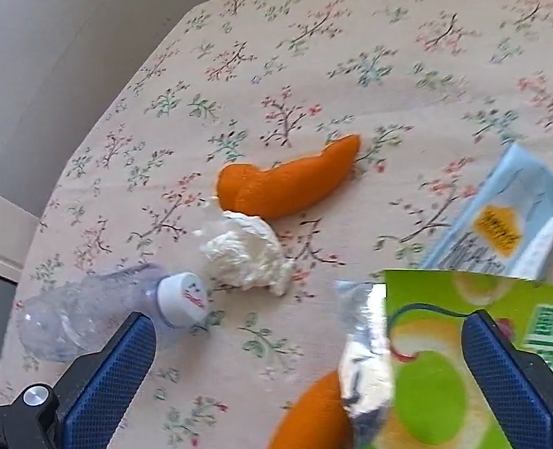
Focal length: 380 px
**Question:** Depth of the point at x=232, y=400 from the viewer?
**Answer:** Roughly 22.1 cm.

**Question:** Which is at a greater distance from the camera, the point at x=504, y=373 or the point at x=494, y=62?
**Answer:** Farther: the point at x=494, y=62

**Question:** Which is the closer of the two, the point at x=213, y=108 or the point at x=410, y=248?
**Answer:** It looks like the point at x=410, y=248 is nearer.

